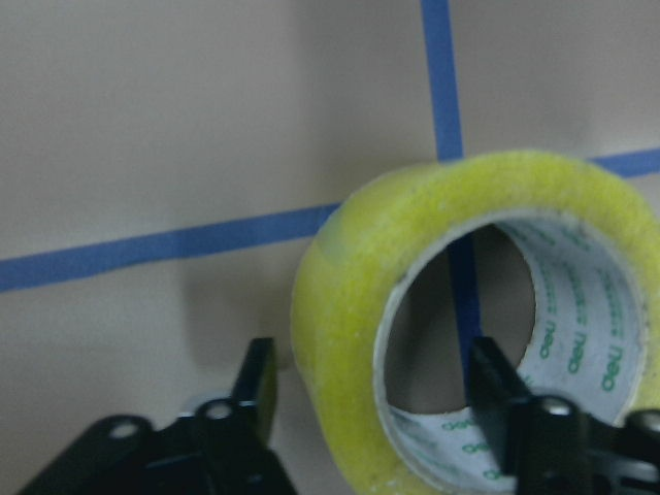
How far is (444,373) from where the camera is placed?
0.177m

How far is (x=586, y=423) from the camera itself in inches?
4.03

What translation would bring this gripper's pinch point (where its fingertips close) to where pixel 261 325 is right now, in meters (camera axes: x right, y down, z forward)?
(-0.037, -0.012, 0.002)

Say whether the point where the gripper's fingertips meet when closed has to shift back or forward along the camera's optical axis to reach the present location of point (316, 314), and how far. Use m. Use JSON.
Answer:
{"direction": "back", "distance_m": 0.034}

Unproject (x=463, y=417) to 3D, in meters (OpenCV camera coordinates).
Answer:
(0.027, 0.037, 0.105)

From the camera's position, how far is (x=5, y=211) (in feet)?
0.467

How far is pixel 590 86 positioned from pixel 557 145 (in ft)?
0.084

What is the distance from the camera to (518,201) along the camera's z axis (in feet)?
0.400

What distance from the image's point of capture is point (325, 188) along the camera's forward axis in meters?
0.162

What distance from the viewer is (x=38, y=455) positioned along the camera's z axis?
5.94 inches

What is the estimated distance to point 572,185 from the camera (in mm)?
125

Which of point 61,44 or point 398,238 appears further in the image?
point 61,44

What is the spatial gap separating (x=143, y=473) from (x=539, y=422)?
80 millimetres

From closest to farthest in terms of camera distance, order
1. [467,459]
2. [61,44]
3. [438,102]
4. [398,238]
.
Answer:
1. [467,459]
2. [398,238]
3. [61,44]
4. [438,102]

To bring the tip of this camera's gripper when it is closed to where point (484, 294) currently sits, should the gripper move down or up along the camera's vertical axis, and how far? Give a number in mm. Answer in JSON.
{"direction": "up", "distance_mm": 21}

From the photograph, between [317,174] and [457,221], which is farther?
[317,174]

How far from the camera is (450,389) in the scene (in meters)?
0.178

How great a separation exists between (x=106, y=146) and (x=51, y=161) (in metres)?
0.016

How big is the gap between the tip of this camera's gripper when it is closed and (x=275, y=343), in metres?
0.033

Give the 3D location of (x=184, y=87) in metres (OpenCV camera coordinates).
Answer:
(-0.048, -0.049, 0.149)

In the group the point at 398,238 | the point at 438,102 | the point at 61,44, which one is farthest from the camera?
the point at 438,102

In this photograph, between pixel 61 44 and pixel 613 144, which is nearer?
pixel 61 44

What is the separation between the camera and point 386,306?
0.387 feet

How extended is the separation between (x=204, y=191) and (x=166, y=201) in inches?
0.48

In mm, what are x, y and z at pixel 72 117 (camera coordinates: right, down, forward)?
(-79, -38, 144)

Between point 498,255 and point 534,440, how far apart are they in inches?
3.48

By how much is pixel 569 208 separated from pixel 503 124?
0.058m
